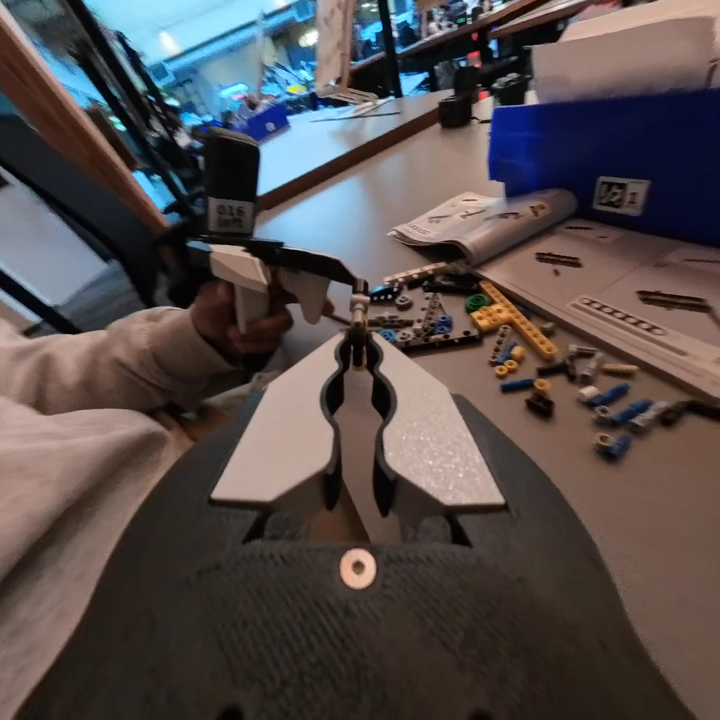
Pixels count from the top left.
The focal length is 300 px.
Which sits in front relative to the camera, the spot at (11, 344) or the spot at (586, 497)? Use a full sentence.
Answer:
Between the spot at (586, 497) and the spot at (11, 344), the nearer to the camera turns out to be the spot at (586, 497).
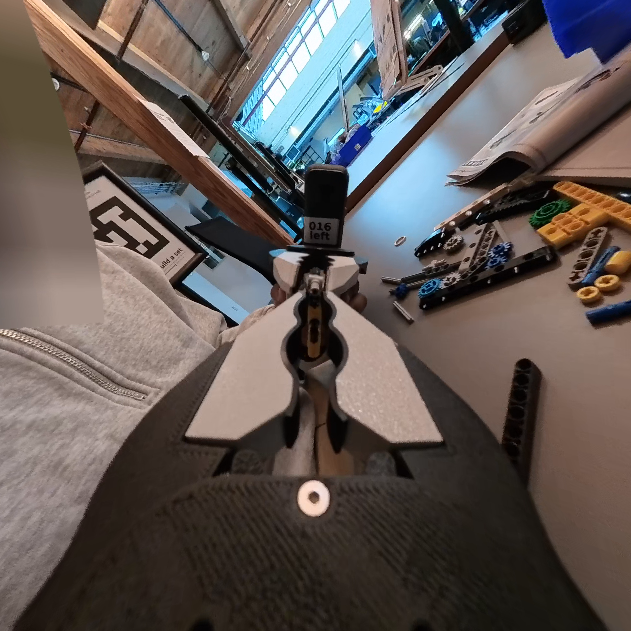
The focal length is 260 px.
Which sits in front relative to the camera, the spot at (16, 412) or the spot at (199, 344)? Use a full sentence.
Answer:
Between the spot at (199, 344) and the spot at (16, 412), the nearer to the camera turns out to be the spot at (16, 412).
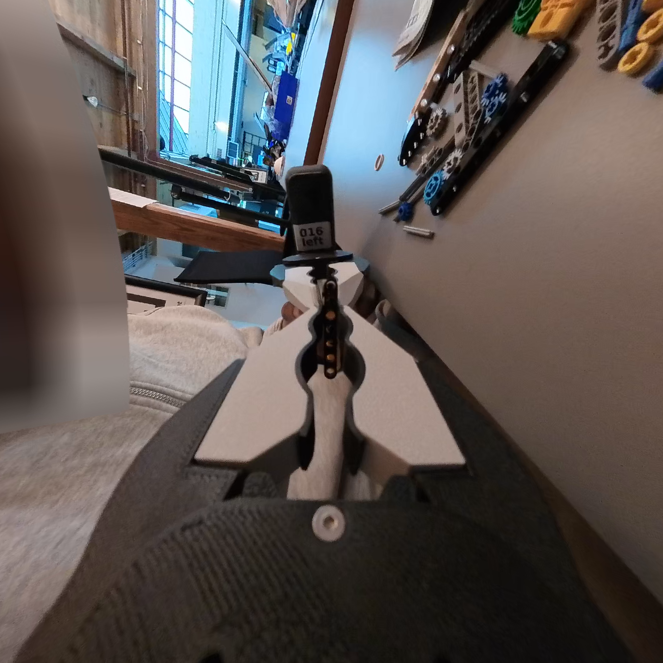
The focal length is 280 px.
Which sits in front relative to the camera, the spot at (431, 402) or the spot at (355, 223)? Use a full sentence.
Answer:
Between the spot at (355, 223) and the spot at (431, 402), the nearer to the camera turns out to be the spot at (431, 402).
